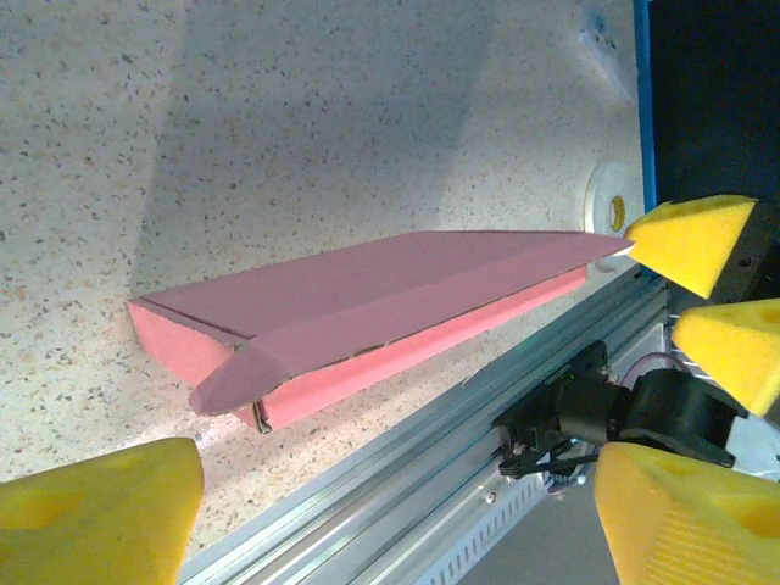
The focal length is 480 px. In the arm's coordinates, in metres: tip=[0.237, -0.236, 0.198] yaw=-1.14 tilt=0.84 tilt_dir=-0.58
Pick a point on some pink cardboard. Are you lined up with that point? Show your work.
Pink cardboard: at (321, 326)
Where the gripper would land if lowered straight down: (267, 405)
Error right in the image: about 0.012 m
Error up in the image: about 0.022 m
Image right, in the arm's axes = (cos(yaw), sin(yaw)) = (cos(-1.14), sin(-1.14)) = (0.418, -0.909)
Image up, in the arm's axes = (-sin(yaw), cos(yaw)) = (0.909, 0.418)
Move = error right * image right + error up * image up = 0.012 * (0.418, -0.909) + 0.022 * (0.909, 0.418) = (0.025, -0.002) m
New position = tip + move = (0.237, -0.236) + (0.025, -0.002) = (0.262, -0.238) m
Distance to move = sqrt(0.025^2 + (-0.002)^2) = 0.025 m
Lined up (within 0.02 m)? 0.025 >= 0.02, so no
